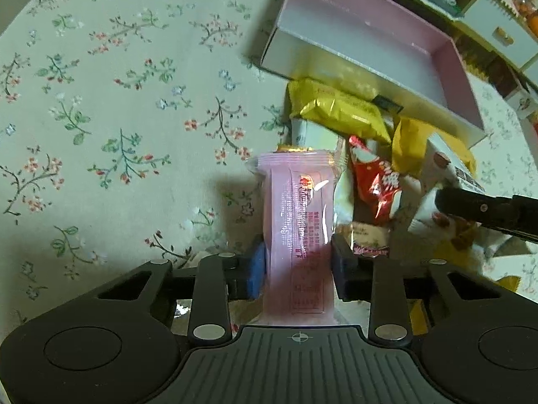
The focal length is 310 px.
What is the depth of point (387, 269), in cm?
9.0
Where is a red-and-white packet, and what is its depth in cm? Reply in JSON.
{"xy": [379, 187], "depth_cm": 21.4}
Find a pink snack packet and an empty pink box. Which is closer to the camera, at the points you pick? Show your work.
Pink snack packet: at (300, 211), depth ~ 14.3 cm
Empty pink box: at (458, 66), depth ~ 37.1 cm
Compare the depths: 14.3 < 37.1
Closer: pink snack packet
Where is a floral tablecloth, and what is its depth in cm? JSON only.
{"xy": [92, 87], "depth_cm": 19.4}
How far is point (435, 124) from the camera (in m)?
0.297
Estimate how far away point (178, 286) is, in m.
0.087
